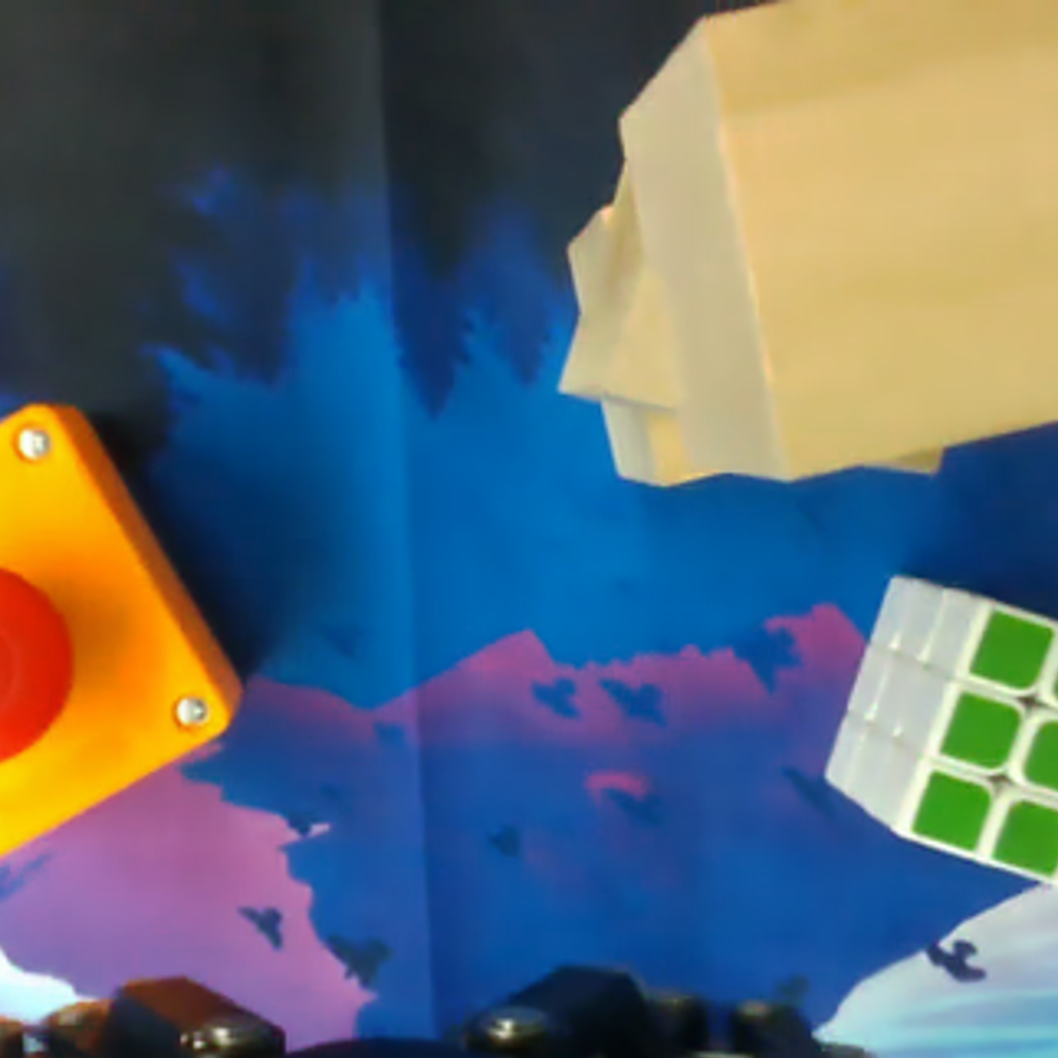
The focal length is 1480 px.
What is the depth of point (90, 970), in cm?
38.0
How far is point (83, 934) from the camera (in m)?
0.379
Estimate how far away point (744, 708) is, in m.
0.376
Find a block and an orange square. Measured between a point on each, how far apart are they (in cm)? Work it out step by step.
Block: at (1023, 721), depth ≈ 32.2 cm
Orange square: at (14, 507), depth ≈ 30.5 cm
Difference across the image ≈ 21.9 cm
Depth difference = 32.2 - 30.5 = 1.7 cm
Straight-line distance = √(difference across the image² + depth difference²) = √(21.9² + 1.7²) = 22.0 cm
